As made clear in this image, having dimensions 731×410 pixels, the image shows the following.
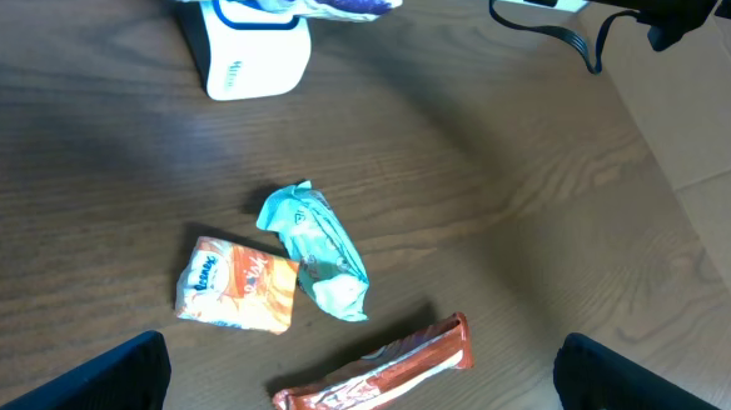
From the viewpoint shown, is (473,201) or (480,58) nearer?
(473,201)

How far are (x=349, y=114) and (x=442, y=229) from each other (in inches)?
6.09

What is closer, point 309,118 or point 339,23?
point 309,118

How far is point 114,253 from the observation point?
0.27 meters

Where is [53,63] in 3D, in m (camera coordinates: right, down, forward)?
(-0.226, -0.103, 0.290)

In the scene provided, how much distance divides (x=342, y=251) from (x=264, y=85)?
167mm

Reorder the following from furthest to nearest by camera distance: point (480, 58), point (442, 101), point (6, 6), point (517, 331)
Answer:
1. point (480, 58)
2. point (442, 101)
3. point (517, 331)
4. point (6, 6)

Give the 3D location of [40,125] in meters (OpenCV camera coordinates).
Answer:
(-0.221, -0.054, 0.272)

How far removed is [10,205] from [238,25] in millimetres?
194

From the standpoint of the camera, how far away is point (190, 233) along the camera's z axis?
29.7 cm

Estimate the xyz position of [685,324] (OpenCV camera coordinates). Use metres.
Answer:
(0.498, 0.187, 0.631)

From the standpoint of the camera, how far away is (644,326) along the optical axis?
566mm

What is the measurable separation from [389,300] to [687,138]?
28.77 inches

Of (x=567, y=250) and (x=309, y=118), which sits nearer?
(x=309, y=118)

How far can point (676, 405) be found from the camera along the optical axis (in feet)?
0.21

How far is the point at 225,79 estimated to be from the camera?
0.33m

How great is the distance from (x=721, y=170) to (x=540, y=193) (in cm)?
44.5

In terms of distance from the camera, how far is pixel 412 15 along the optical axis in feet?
1.79

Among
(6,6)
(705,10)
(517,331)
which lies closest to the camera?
(705,10)

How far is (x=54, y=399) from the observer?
6.3 cm

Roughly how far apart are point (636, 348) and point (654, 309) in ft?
0.31

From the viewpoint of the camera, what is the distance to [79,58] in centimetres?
30.1

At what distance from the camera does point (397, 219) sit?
405 millimetres
